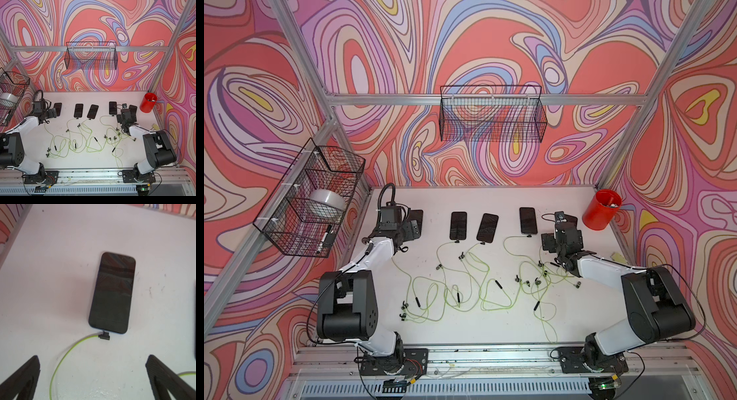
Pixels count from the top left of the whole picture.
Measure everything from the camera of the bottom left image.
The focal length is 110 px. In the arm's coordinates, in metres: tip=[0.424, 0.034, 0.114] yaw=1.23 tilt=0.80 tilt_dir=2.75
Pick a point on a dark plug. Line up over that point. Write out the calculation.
Dark plug: at (104, 336)
Where the gripper would land: (89, 351)
Gap right in the image ≈ 0.026 m
Gap up in the image ≈ 0.022 m
Image right, in the arm's axes = (cos(yaw), sin(yaw)) = (cos(1.23), sin(1.23)) = (0.334, 0.942)
Image up, in the arm's axes = (-sin(yaw), cos(yaw)) = (-0.942, 0.334)
Move = gap right · image right + gap up · image up = 0.026 · (0.334, 0.942) + 0.022 · (-0.942, 0.334) = (-0.012, 0.032) m
Goal = tip + move = (0.424, 0.034) + (-0.012, 0.032) = (0.412, 0.066) m
Distance to move = √((-0.012)² + 0.032²) = 0.034 m
Lined up to begin with (within 0.02 m)? 0.034 ≥ 0.02, so no
